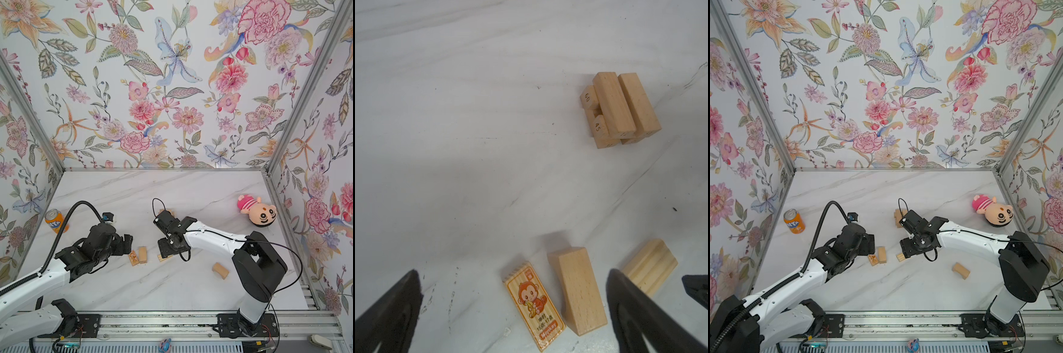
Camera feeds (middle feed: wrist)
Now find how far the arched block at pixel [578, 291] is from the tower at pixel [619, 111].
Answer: approx 0.179 m
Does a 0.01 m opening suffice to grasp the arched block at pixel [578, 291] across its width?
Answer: no
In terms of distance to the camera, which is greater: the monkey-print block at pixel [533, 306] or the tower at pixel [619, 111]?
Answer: The tower is more distant.
